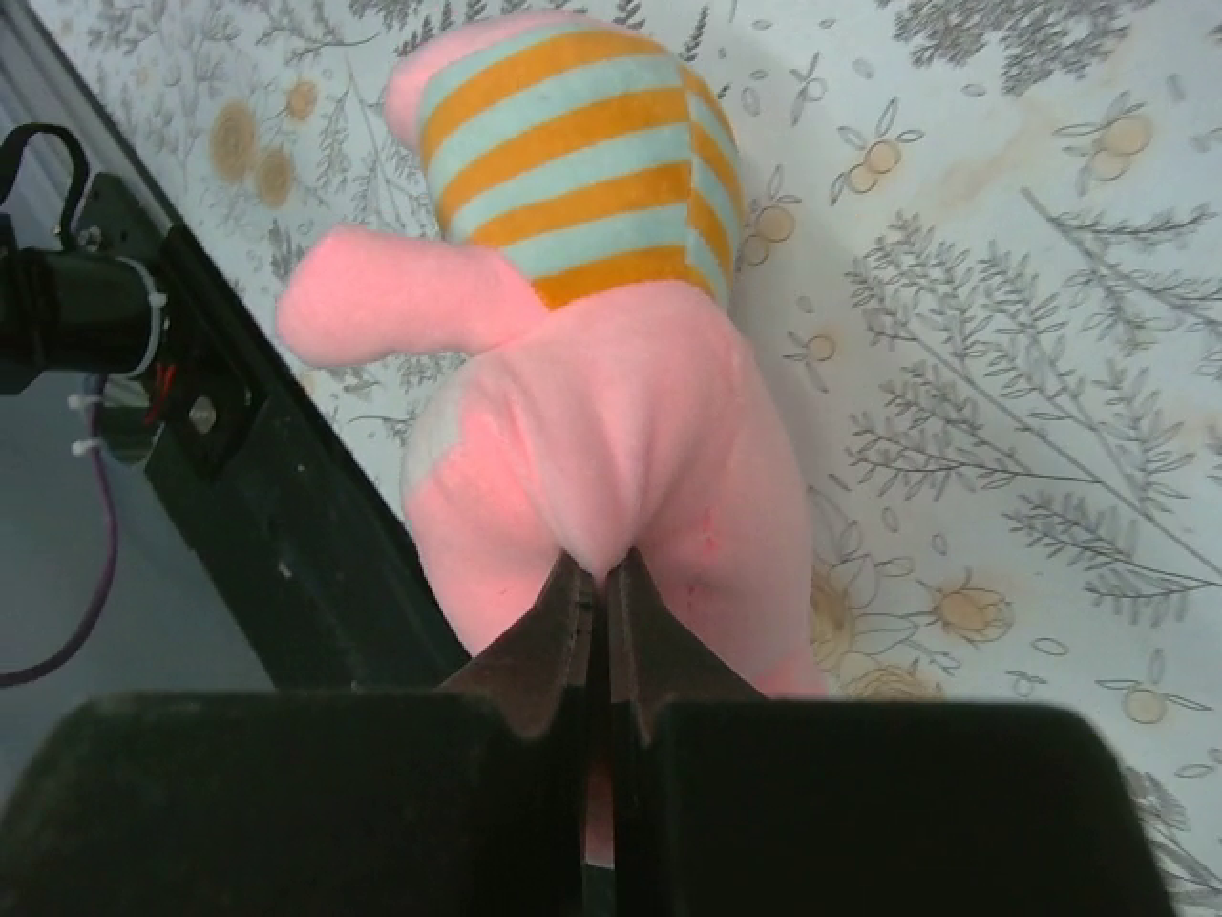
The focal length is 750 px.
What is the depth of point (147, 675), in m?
0.458
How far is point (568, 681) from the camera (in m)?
0.082
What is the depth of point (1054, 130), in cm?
20.0
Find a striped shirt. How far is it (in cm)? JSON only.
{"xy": [579, 151], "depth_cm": 16.1}
